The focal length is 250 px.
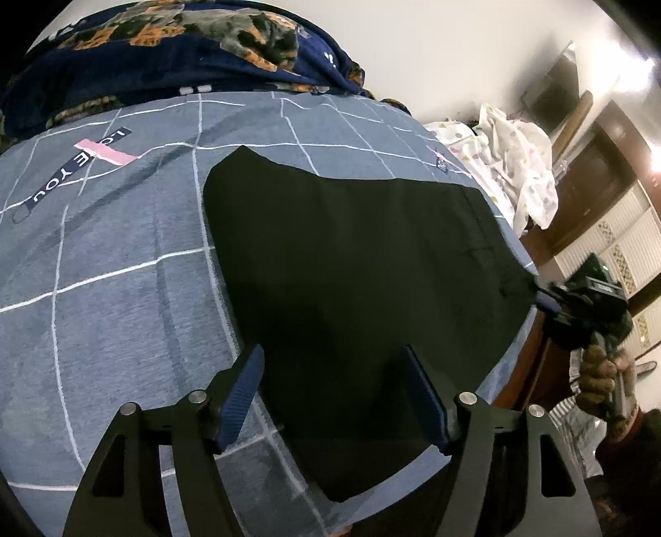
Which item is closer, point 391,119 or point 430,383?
point 430,383

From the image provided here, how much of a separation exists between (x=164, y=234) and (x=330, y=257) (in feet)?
0.389

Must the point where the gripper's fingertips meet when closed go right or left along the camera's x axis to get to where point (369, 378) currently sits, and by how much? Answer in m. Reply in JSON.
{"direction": "right", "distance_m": 0.021}

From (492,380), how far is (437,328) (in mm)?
115

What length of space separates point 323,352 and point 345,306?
29mm

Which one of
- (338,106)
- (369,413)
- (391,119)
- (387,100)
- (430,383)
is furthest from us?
(387,100)

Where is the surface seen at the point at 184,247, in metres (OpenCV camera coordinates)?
(-0.100, -0.022, 0.152)

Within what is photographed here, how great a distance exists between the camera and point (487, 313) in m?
0.176

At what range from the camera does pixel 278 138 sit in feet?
0.839

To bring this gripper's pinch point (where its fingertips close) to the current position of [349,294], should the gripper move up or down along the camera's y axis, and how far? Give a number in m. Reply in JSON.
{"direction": "up", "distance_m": 0.026}

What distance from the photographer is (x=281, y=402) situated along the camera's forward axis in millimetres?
124

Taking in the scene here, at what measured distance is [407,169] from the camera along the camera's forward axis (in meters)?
0.349

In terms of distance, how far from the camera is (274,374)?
12.8cm

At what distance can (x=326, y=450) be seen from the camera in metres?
0.112

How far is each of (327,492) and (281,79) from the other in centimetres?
49.7

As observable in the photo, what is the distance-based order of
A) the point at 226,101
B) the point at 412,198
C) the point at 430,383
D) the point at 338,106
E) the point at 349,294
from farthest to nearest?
the point at 338,106
the point at 226,101
the point at 412,198
the point at 349,294
the point at 430,383

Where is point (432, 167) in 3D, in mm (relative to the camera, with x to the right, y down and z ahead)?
(187, -207, 408)

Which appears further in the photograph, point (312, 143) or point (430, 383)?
point (312, 143)

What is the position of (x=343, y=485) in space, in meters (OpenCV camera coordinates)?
(0.006, 0.109, 0.102)

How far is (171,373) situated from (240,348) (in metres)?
0.044

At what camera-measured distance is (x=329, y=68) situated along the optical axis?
0.353m

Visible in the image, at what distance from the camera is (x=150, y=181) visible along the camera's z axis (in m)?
0.162

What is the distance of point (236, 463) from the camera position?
10.1cm

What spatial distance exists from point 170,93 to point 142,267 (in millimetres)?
281

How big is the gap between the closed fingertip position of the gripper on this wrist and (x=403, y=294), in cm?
6.0

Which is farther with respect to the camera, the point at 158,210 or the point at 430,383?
the point at 158,210

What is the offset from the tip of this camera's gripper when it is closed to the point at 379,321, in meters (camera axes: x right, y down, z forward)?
(0.028, -0.011, 0.012)
